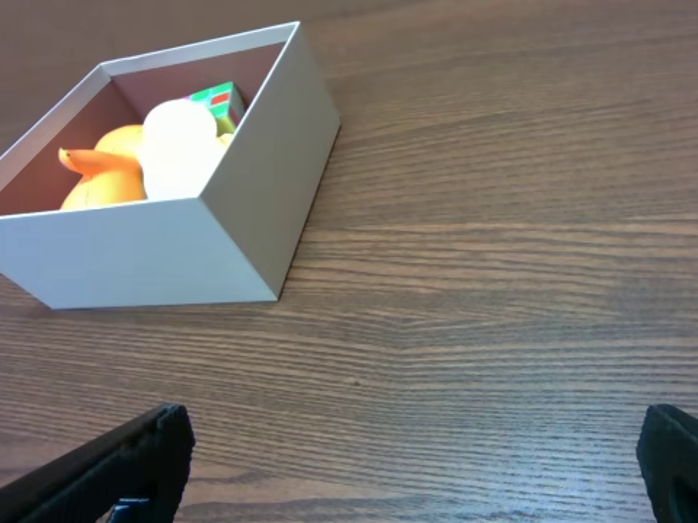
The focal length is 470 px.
From the wrist camera's point of view, how high or low is the colourful cube relative to the gripper's aim? Tell me briefly.
Approximately 1.3 in up.

